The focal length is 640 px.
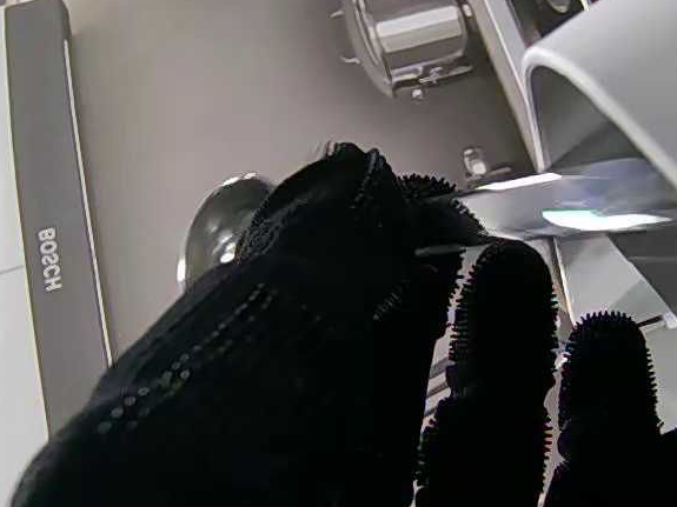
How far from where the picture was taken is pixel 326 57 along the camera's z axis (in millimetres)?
546

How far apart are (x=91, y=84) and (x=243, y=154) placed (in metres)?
0.153

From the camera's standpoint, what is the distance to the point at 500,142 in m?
0.491

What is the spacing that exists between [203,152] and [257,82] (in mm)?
73

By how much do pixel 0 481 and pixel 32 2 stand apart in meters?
0.407

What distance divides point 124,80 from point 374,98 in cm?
21.3

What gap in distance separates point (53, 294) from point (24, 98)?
0.182m

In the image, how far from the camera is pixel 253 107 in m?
0.542

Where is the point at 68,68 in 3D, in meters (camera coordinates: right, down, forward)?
(-0.222, -0.155, 0.586)

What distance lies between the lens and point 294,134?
1.728ft

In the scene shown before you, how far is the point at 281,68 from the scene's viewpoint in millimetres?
550

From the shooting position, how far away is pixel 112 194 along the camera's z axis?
53.9 cm

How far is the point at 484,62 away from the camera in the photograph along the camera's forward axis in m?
0.518

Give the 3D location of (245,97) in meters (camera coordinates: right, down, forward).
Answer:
(-0.072, -0.128, 0.547)

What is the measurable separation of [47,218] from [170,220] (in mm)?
94

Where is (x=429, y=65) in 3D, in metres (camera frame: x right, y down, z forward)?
(0.076, -0.154, 0.525)

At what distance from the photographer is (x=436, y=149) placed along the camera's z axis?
0.499 meters

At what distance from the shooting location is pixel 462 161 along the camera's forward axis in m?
0.492
